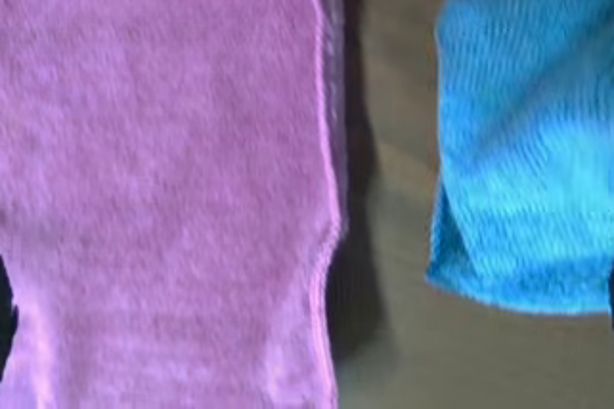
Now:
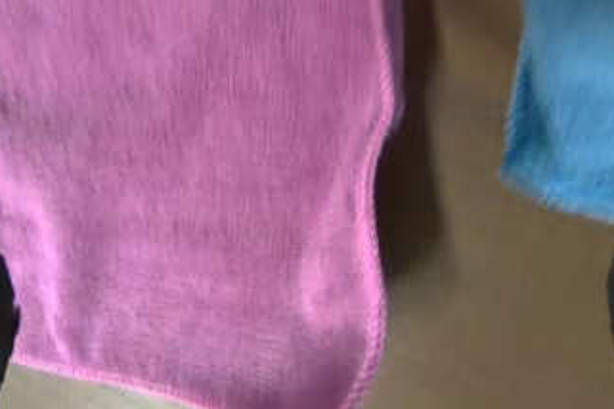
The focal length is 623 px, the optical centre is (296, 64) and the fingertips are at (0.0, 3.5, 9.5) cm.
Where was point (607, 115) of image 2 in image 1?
[507, 231]
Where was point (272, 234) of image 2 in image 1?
[241, 324]
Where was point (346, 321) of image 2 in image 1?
[305, 401]
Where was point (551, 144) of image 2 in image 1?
[467, 252]
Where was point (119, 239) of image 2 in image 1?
[106, 332]
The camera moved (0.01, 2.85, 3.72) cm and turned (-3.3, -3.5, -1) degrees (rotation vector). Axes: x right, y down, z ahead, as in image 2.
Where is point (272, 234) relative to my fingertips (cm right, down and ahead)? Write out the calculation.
Same point in image 1: (241, 324)
Lens distortion: small
Without the rotation = (241, 324) rotated by (3.3, 3.5, 1) degrees = (276, 281)
Parallax in y = 281 - 234 = 47 px
Pixels from centre = 281 - 64 = 217 px
Depth = (focal length * move down - pixels from centre * move ahead) / parallax = (623 * 2.85 - 217 * 3.72) / 47 = (1775.55 - 807.24) / 47 = 968.31 / 47 = 20.6 cm
Right of the camera = (x - centre x) * depth / focal length = (272 - 296) * 20.6 / 623 = -0.8 cm
Down from the camera = (y - centre y) * depth / focal length = (234 - 64) * 20.6 / 623 = 5.6 cm
Offset = (right, down, depth) - fingertips = (-0.8, 5.6, 20.6) - (0.0, 3.5, 9.5) = (-0.8, 2.1, 11.1) cm
Between the fingers? no
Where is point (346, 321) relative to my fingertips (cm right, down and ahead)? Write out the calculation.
Same point in image 1: (305, 401)
Lens distortion: small
Without the rotation = (305, 401) rotated by (3.3, 3.5, 1) degrees = (337, 357)
Parallax in y = 357 - 321 = 36 px
Pixels from centre = 357 - 64 = 293 px
Depth = (focal length * move down - pixels from centre * move ahead) / parallax = (623 * 2.85 - 293 * 3.72) / 36 = (1775.55 - 1089.96) / 36 = 685.59 / 36 = 19.0 cm
Right of the camera = (x - centre x) * depth / focal length = (346 - 296) * 19.0 / 623 = 1.5 cm
Down from the camera = (y - centre y) * depth / focal length = (321 - 64) * 19.0 / 623 = 7.8 cm
Offset = (right, down, depth) - fingertips = (1.5, 7.8, 19.0) - (0.0, 3.5, 9.5) = (1.5, 4.3, 9.5) cm
Between the fingers? no
